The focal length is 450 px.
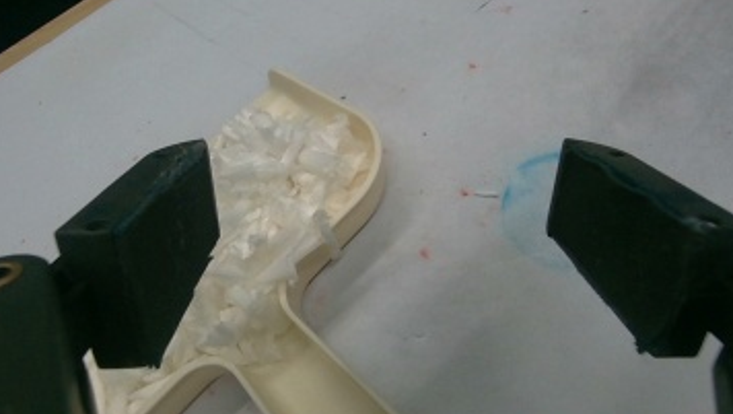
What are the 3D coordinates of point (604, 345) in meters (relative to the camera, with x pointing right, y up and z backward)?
(0.070, -0.041, -0.133)

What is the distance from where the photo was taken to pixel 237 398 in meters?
0.15

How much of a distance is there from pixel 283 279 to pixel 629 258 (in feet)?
0.33

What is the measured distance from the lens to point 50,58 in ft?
1.10

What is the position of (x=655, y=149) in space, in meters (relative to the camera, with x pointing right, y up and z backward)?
(0.106, 0.021, -0.163)

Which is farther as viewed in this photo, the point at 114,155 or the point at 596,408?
the point at 114,155

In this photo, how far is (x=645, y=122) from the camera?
0.17 metres

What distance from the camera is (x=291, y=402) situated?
5.79 inches

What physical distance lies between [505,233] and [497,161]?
1.30 inches

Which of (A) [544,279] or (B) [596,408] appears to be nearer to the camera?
(B) [596,408]

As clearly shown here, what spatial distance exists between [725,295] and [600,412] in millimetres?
72

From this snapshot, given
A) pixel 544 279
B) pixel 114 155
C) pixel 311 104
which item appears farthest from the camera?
pixel 114 155

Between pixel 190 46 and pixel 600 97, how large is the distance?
0.807 feet

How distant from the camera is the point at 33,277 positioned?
0.06 m

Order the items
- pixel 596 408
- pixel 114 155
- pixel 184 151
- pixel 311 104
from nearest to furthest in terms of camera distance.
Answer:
pixel 184 151 → pixel 596 408 → pixel 311 104 → pixel 114 155

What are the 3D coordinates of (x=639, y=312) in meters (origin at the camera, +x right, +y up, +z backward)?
(0.048, -0.018, -0.079)

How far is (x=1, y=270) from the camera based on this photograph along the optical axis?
0.07 m

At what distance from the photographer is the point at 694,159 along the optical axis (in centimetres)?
15.7

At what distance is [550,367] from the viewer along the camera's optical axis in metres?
0.13

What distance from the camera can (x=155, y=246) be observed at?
3.02 inches

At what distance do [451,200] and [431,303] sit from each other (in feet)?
0.14

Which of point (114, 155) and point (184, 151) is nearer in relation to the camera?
point (184, 151)

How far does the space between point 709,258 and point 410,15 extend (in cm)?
21.3
